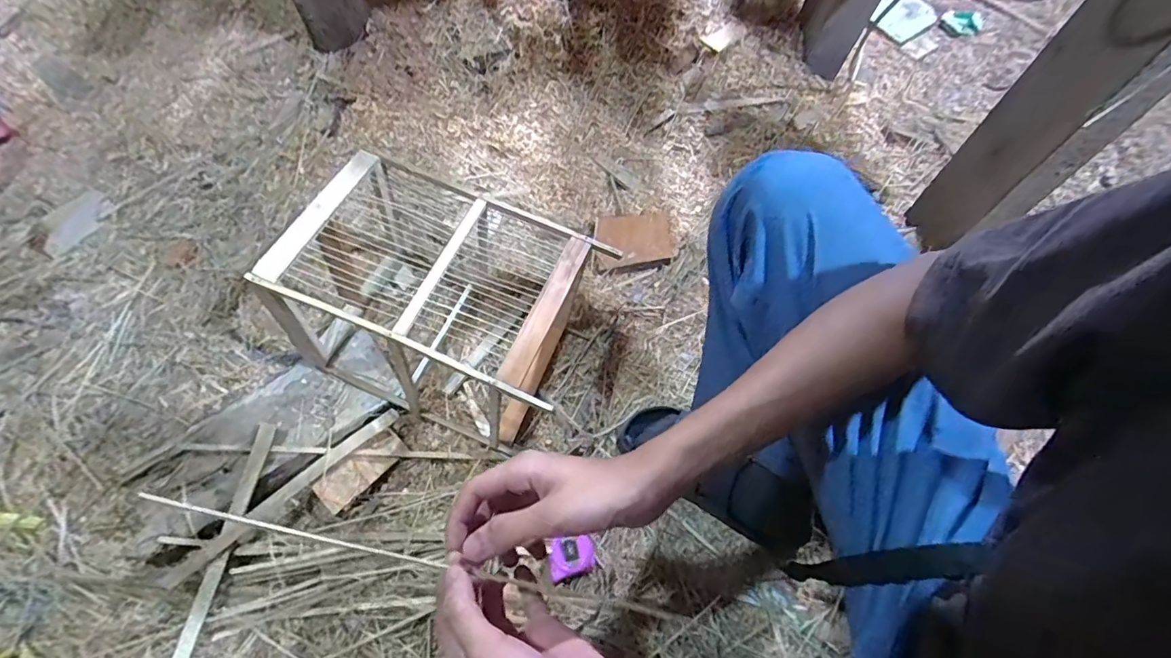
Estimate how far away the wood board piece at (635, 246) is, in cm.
86.0
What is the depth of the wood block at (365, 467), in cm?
69.2
